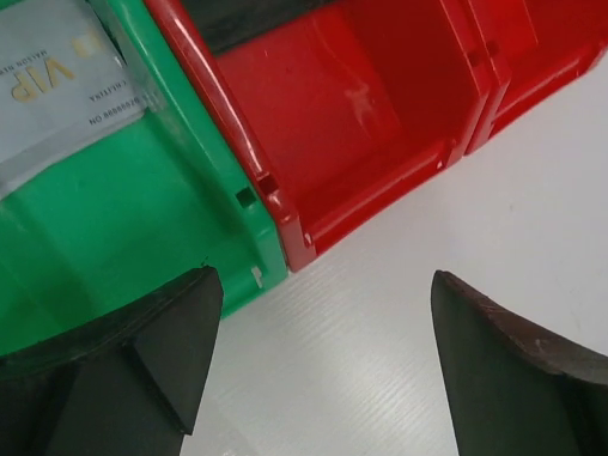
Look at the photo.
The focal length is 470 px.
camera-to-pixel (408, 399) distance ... 320 millimetres
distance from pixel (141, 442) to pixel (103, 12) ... 167 millimetres
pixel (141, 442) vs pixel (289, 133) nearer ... Pixel (141, 442)
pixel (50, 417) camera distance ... 66 millimetres
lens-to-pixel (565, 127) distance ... 327 millimetres
